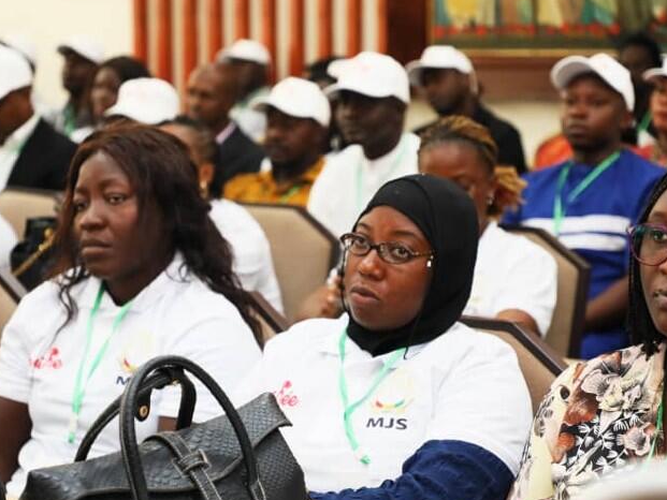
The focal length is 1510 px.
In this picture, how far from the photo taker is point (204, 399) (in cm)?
331

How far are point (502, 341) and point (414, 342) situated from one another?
0.18 metres

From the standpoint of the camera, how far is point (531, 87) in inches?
349

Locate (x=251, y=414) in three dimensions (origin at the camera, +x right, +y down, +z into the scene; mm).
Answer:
(-129, 262, 2389)

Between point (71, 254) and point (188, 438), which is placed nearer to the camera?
point (188, 438)

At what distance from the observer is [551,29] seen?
8.81 meters

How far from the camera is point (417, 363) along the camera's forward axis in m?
3.01

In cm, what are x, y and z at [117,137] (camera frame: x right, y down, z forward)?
(-53, -27, 367)

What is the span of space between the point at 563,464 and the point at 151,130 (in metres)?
1.66

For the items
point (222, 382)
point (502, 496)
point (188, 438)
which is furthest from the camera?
point (222, 382)

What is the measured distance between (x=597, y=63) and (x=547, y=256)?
1.64m

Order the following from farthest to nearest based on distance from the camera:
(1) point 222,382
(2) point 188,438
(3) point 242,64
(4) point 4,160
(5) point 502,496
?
(3) point 242,64
(4) point 4,160
(1) point 222,382
(5) point 502,496
(2) point 188,438

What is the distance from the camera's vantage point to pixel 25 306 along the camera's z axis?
368 cm

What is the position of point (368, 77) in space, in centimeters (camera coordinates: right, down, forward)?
(15, -72, 634)

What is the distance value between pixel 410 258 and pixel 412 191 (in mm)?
147

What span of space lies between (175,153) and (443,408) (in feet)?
3.73

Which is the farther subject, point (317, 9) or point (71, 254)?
point (317, 9)

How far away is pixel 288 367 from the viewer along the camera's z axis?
3.11 m

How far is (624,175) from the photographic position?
5.38 meters

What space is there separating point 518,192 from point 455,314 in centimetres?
178

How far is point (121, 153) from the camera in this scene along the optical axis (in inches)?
143

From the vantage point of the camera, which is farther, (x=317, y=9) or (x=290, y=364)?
(x=317, y=9)

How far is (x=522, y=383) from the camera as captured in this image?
296 cm
